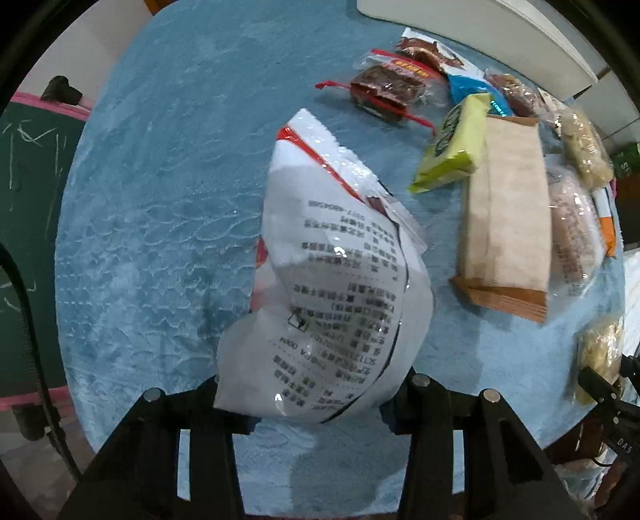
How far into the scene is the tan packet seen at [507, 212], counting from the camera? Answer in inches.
I'd say 3.9 in.
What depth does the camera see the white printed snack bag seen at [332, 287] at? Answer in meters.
0.058 m or so.
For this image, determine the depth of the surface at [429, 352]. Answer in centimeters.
Around 11.9 cm.
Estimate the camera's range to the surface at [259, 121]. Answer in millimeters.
That's 129 mm.
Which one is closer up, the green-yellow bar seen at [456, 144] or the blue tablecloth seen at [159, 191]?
It's the green-yellow bar.
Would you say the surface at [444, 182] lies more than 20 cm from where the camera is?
No
